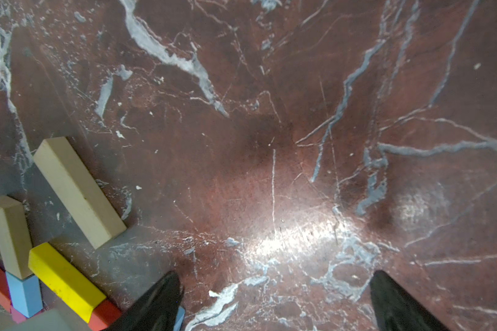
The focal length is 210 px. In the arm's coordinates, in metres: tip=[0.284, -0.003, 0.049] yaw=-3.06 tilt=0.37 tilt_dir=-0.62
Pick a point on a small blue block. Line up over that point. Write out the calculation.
Small blue block: pixel (29, 308)
Going straight down, the gripper lands at: (293, 232)
Gap right in the picture: about -0.332 m
Gap up in the picture: about -0.155 m
Picture right, in the arm's axes = (cos(yaw), sin(yaw)) = (cos(-3.06), sin(-3.06)) = (-0.997, -0.082)
Picture up, in the arm's axes = (-sin(yaw), cos(yaw)) = (0.082, -0.997)
Move = gap right * picture right + gap up * picture up = -0.332 * (-0.997, -0.082) + (-0.155) * (0.082, -0.997) = (0.318, 0.182) m
Goal = tip + move = (0.284, -0.003) + (0.318, 0.182) = (0.602, 0.179) m
Distance to move = sqrt(0.318^2 + 0.182^2) = 0.366 m
Lined up before moving (within 0.02 m)? 0.366 >= 0.02, so no
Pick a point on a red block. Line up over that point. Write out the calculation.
Red block: pixel (106, 312)
Going straight down, the gripper lands at: (293, 232)
Gap right in the picture: about -0.191 m
Gap up in the picture: about -0.119 m
Picture right, in the arm's axes = (cos(yaw), sin(yaw)) = (cos(-3.06), sin(-3.06)) = (-0.997, -0.082)
Picture up, in the arm's axes = (-sin(yaw), cos(yaw)) = (0.082, -0.997)
Move = gap right * picture right + gap up * picture up = -0.191 * (-0.997, -0.082) + (-0.119) * (0.082, -0.997) = (0.181, 0.134) m
Goal = tip + move = (0.284, -0.003) + (0.181, 0.134) = (0.465, 0.131) m
Distance to move = sqrt(0.181^2 + 0.134^2) = 0.225 m
Lined up before moving (within 0.02 m)? 0.225 >= 0.02, so no
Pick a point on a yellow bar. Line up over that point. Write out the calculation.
Yellow bar: pixel (72, 286)
Going straight down, the gripper lands at: (293, 232)
Gap right in the picture: about -0.226 m
Gap up in the picture: about -0.094 m
Picture right, in the arm's axes = (cos(yaw), sin(yaw)) = (cos(-3.06), sin(-3.06)) = (-0.997, -0.082)
Picture up, in the arm's axes = (-sin(yaw), cos(yaw)) = (0.082, -0.997)
Move = gap right * picture right + gap up * picture up = -0.226 * (-0.997, -0.082) + (-0.094) * (0.082, -0.997) = (0.218, 0.112) m
Goal = tip + move = (0.284, -0.003) + (0.218, 0.112) = (0.502, 0.109) m
Distance to move = sqrt(0.218^2 + 0.112^2) = 0.245 m
Lined up before moving (within 0.02 m)? 0.245 >= 0.02, so no
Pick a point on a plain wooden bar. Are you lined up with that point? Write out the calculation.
Plain wooden bar: pixel (57, 160)
Going straight down, the gripper lands at: (293, 232)
Gap right in the picture: about -0.190 m
Gap up in the picture: about 0.034 m
Picture right, in the arm's axes = (cos(yaw), sin(yaw)) = (cos(-3.06), sin(-3.06)) = (-0.997, -0.082)
Picture up, in the arm's axes = (-sin(yaw), cos(yaw)) = (0.082, -0.997)
Move = gap right * picture right + gap up * picture up = -0.190 * (-0.997, -0.082) + 0.034 * (0.082, -0.997) = (0.192, -0.018) m
Goal = tip + move = (0.284, -0.003) + (0.192, -0.018) = (0.476, -0.021) m
Distance to move = sqrt(0.192^2 + (-0.018)^2) = 0.193 m
Lined up (within 0.02 m)? 0.193 >= 0.02, so no
